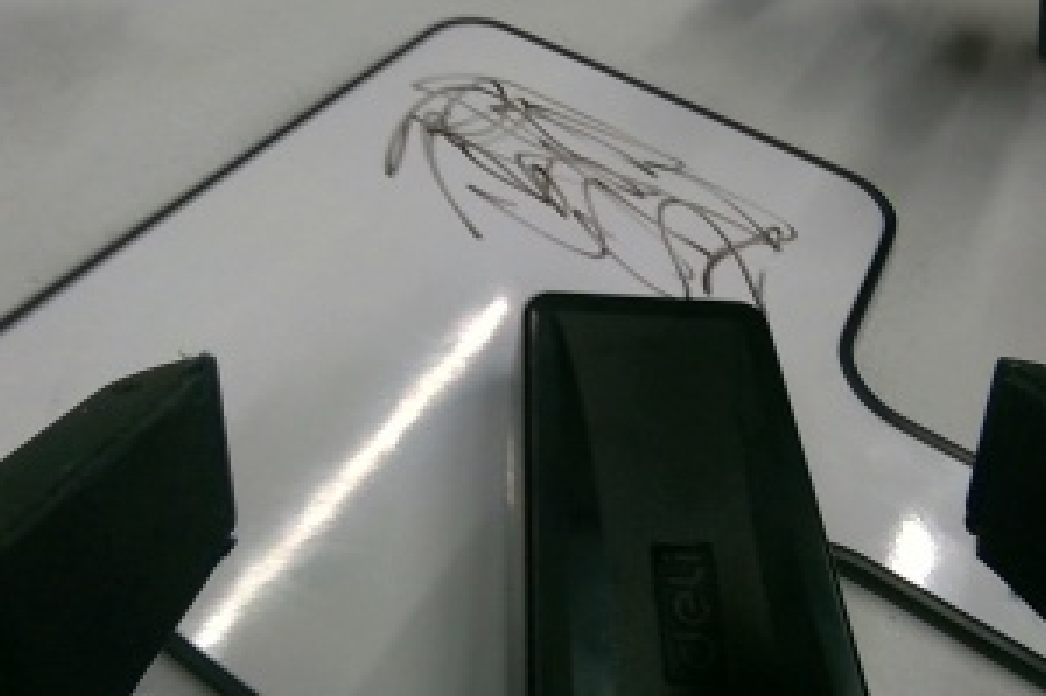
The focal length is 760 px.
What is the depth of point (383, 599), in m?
0.137
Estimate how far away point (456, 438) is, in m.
0.159
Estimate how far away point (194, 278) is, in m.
0.178
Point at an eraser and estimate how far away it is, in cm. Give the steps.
Position in the image: (683, 505)
Endpoints: (524, 524), (822, 521)
Size in the image = sqrt((822 - 524)**2 + (524 - 521)**2) = 298 px
True size ~ 4.8 cm
Depth = focal length * true size / size in the image = 760 * 4.8 / 298 = 12.2 cm
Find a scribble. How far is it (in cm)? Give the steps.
Position in the image: (578, 176)
Endpoints: (403, 116), (759, 280)
Size in the image = sqrt((759 - 403)**2 + (280 - 116)**2) = 392 px
True size ~ 11.3 cm
Depth = focal length * true size / size in the image = 760 * 11.3 / 392 = 21.9 cm
